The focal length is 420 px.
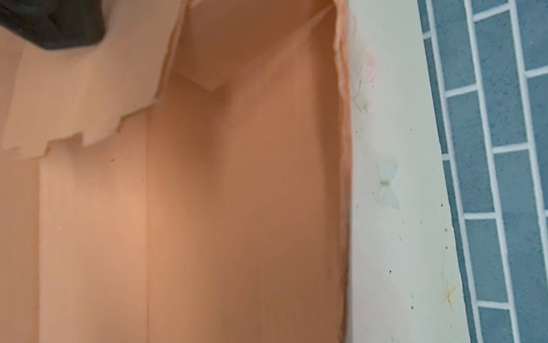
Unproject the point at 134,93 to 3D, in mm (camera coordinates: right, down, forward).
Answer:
(-29, -16, 97)

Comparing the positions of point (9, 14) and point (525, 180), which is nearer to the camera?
point (9, 14)

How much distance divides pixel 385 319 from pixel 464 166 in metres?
0.189

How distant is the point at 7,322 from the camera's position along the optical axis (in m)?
0.162

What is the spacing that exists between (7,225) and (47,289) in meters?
0.026

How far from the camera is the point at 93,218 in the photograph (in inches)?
6.88

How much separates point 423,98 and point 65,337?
36.5 centimetres

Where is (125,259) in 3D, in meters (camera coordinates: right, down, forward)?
(-0.057, 0.033, 0.176)

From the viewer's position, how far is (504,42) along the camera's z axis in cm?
38.1

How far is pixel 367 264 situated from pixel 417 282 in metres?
0.081

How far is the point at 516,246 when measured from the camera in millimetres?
398

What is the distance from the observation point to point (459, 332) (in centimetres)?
42.0

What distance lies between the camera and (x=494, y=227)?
1.352ft

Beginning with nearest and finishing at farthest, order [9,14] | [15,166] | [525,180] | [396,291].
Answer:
[9,14] → [15,166] → [396,291] → [525,180]

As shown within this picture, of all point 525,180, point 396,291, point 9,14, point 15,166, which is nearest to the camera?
point 9,14

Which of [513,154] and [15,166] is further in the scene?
[513,154]

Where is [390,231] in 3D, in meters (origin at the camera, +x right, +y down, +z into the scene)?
(0.102, 0.049, 0.352)

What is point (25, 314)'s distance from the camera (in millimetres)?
166

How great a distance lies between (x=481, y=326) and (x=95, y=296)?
41.5cm

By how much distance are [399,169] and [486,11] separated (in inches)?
6.91

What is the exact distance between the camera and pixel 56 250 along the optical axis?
0.565 feet

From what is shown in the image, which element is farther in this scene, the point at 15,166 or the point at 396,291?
the point at 396,291

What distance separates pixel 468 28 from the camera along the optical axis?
1.331 feet
